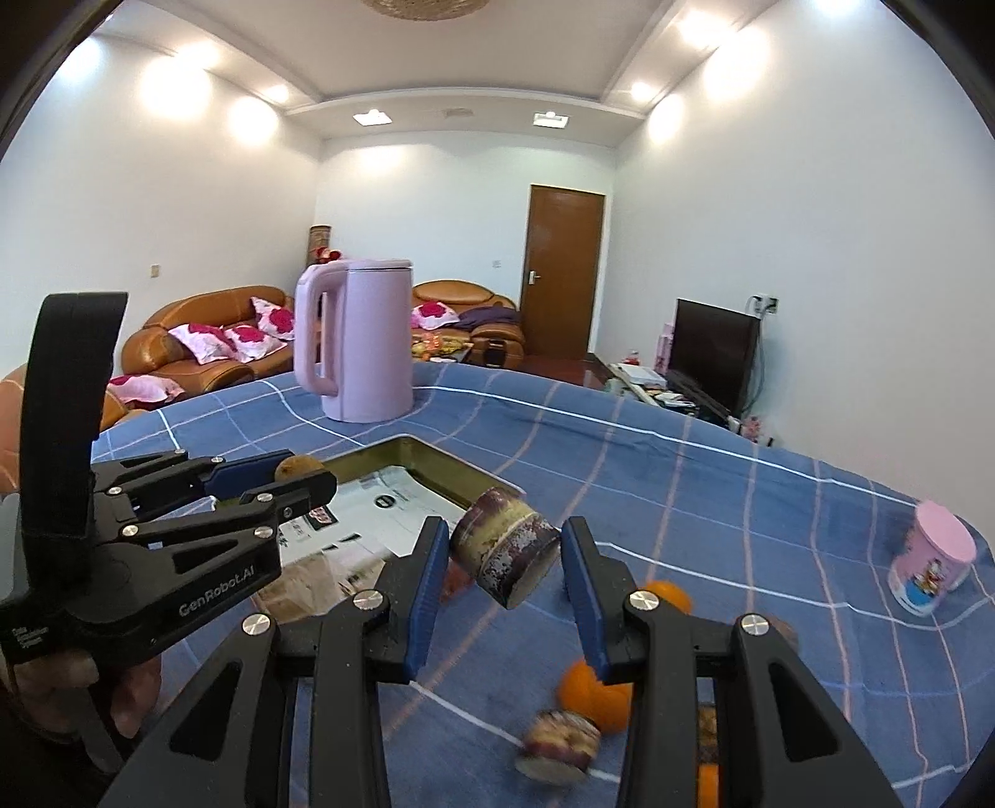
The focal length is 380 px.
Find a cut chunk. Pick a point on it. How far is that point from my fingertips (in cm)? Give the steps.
Where the fingertips would meet: pixel (504, 533), depth ≈ 12.9 cm
Cut chunk: pixel (505, 555), depth ≈ 11.3 cm
Ahead = object depth - fingertip depth = 11.3 - 12.9 = -1.6 cm
Right of the fingertips ≈ 0.0 cm
Down from the fingertips ≈ 0.2 cm
Straight-line distance = √(ahead² + right² + down²) = √((-1.6)² + 0.0² + 0.2²) = 1.6 cm
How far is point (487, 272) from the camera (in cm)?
407.5
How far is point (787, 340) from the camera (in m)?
1.23
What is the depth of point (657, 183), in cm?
250.9
